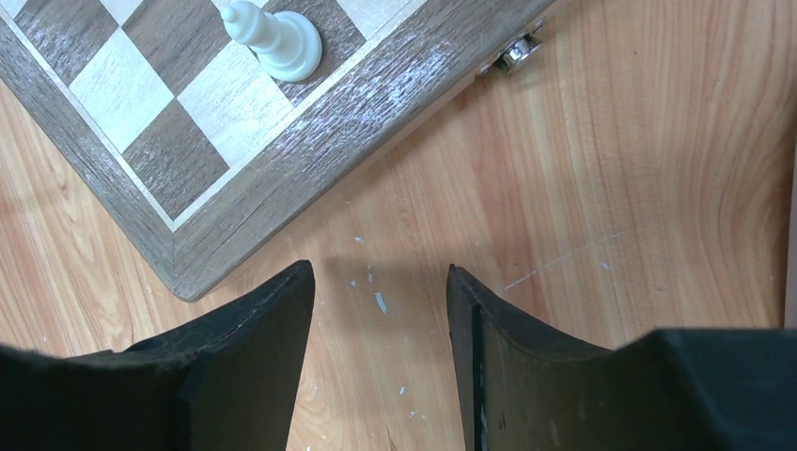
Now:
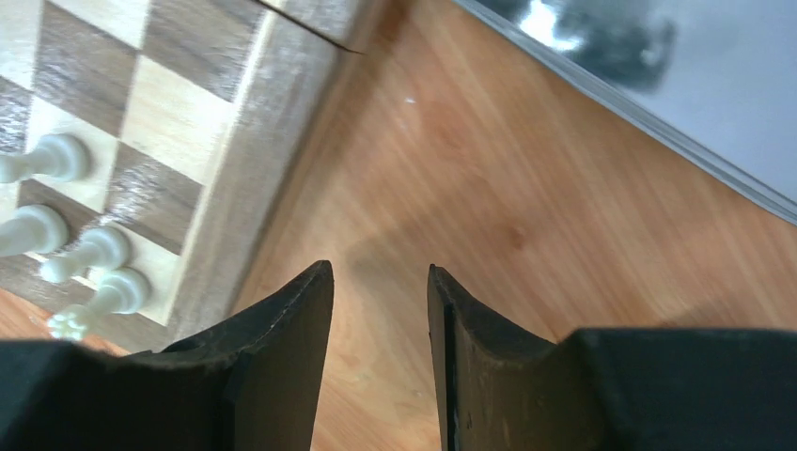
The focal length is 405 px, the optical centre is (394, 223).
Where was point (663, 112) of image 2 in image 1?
out of view
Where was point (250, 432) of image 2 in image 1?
on the gripper
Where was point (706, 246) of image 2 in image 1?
out of view
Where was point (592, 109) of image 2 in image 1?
out of view
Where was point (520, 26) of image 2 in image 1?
out of view
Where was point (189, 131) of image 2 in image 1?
out of view
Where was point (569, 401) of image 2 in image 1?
on the gripper
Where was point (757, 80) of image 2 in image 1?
out of view
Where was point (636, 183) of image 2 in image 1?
out of view
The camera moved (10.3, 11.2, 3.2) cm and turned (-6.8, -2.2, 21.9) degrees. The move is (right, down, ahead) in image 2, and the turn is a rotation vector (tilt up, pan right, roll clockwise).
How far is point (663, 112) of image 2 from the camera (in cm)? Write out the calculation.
In image 1: out of view, so can't triangulate
Estimated depth ≈ 12.6 cm
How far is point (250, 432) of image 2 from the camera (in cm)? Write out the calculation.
In image 1: it moves with the camera, so can't triangulate
Estimated depth ≈ 6.7 cm
